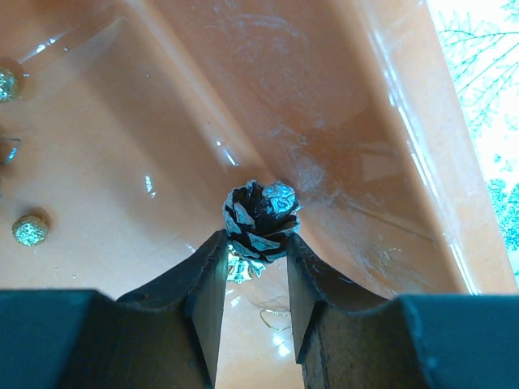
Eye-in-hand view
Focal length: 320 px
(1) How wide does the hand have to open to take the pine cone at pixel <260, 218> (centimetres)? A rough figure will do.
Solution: approx. 3 cm
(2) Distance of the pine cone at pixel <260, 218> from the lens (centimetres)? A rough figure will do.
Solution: approx. 14 cm
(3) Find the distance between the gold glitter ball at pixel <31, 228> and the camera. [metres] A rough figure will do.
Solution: approx. 0.14 m
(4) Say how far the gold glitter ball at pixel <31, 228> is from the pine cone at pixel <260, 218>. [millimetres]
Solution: approx. 105 mm
